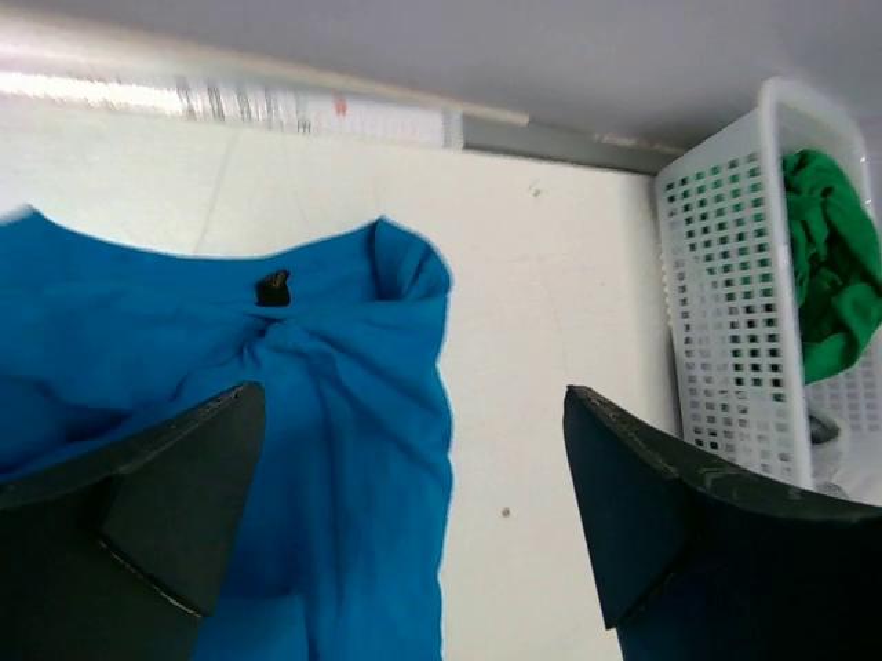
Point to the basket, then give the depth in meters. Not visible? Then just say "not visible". (724, 305), 0.397m
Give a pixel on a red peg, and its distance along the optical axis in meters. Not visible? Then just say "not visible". not visible
